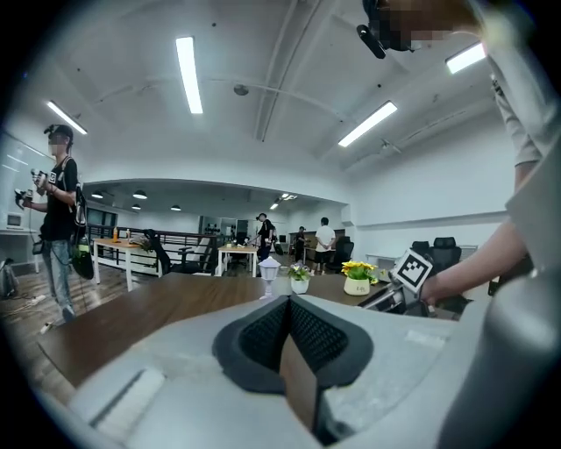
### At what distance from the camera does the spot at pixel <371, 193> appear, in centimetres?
About 306.9 cm.

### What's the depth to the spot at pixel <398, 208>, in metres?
About 2.389 m.

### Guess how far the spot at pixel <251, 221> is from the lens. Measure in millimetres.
About 5307 mm.

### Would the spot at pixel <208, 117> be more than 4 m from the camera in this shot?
No.

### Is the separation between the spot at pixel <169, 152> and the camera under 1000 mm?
No.

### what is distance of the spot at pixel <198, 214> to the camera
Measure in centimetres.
About 456.5 cm.

